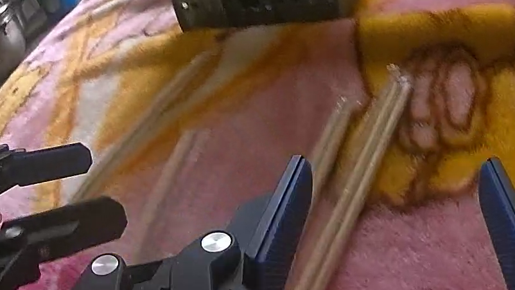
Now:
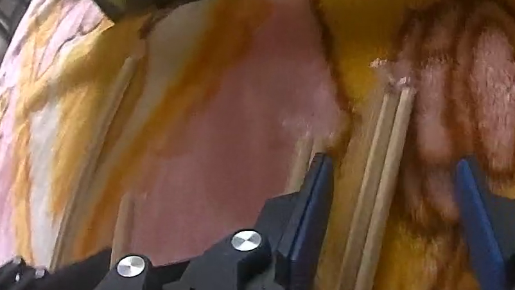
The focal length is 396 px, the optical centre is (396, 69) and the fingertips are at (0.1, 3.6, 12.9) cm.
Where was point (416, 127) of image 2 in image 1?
[410, 103]
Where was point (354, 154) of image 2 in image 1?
[370, 114]
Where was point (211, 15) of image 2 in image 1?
[278, 35]
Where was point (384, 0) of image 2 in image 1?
[400, 40]
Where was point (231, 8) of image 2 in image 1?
[294, 33]
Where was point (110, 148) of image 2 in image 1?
[175, 106]
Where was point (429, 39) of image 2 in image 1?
[423, 64]
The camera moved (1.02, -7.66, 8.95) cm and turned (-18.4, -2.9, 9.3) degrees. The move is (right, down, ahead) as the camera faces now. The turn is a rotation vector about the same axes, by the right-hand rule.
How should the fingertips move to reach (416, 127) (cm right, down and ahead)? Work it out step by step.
Same point in image 1: (410, 103)
Lens distortion: small
Corrected for the turn = (410, 103) rotated by (18.4, 2.9, -9.3) degrees = (426, -30)
Shift in y = -30 - 127 = -157 px
Pixels from centre = -30 - 69 = -99 px
Depth = (focal length * move down - pixels from centre * move ahead) / shift = (396 * (-7.66) - (-99) * 8.95) / (-157) = (-3033.36 - (-886.05)) / (-157) = -2147.31 / (-157) = 13.7 cm
Right of the camera = (x - centre x) * depth / focal length = (416 - 396) * 13.7 / 396 = 0.7 cm
Down from the camera = (y - centre y) * depth / focal length = (127 - 69) * 13.7 / 396 = 2.0 cm
From the fingertips = (right, down, depth) - fingertips = (0.7, 2.0, 13.7) - (0.1, 3.6, 12.9) = (0.6, -1.6, 0.8) cm
Would closing now pinch that exact spot? maybe
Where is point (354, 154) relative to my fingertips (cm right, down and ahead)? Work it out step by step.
Same point in image 1: (370, 114)
Lens distortion: small
Corrected for the turn = (370, 114) rotated by (18.4, 2.9, -9.3) degrees = (387, -12)
Shift in y = -12 - 154 = -166 px
Pixels from centre = -12 - 69 = -81 px
Depth = (focal length * move down - pixels from centre * move ahead) / shift = (396 * (-7.66) - (-81) * 8.95) / (-166) = (-3033.36 - (-724.95)) / (-166) = -2308.41 / (-166) = 13.9 cm
Right of the camera = (x - centre x) * depth / focal length = (354 - 396) * 13.9 / 396 = -1.5 cm
Down from the camera = (y - centre y) * depth / focal length = (154 - 69) * 13.9 / 396 = 3.0 cm
From the fingertips = (right, down, depth) - fingertips = (-1.5, 3.0, 13.9) - (0.1, 3.6, 12.9) = (-1.6, -0.6, 1.0) cm
Would closing now pinch that exact spot? maybe
